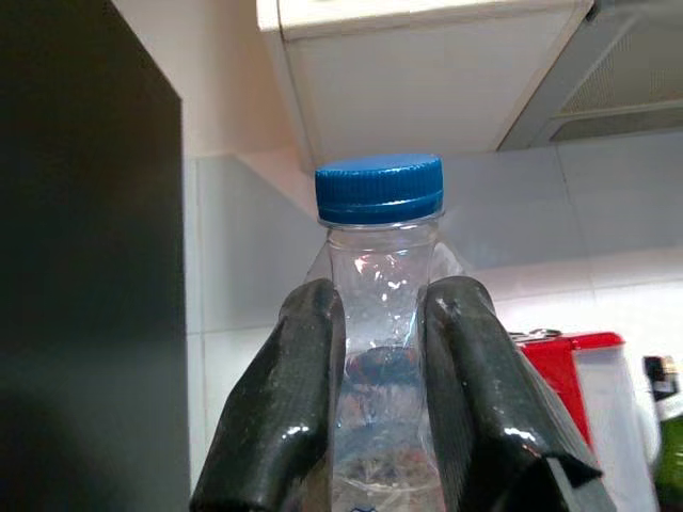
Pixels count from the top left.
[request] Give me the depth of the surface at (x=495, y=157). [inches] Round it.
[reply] about 27 in
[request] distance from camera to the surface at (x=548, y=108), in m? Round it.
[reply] about 0.56 m
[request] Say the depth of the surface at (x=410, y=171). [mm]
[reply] about 89 mm
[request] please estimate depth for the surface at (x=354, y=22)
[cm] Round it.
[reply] about 38 cm
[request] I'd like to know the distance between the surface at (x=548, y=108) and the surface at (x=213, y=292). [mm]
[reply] about 536 mm
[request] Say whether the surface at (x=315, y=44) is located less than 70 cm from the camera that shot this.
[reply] yes
